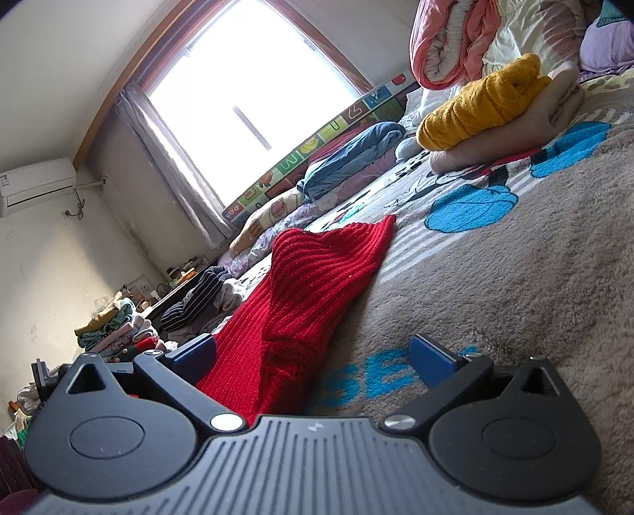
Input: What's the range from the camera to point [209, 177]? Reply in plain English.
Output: Point [209, 177] lies at roughly 208cm from the camera.
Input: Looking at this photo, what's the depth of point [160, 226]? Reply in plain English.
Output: In camera coordinates, point [160, 226] has a depth of 222cm.
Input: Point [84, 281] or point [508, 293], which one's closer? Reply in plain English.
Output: Between point [84, 281] and point [508, 293], the nearer to the camera turns out to be point [508, 293].
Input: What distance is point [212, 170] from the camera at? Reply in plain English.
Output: Measured from the camera, point [212, 170] is 206cm away.
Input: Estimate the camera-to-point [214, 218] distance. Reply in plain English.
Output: Point [214, 218] is at a depth of 201cm.
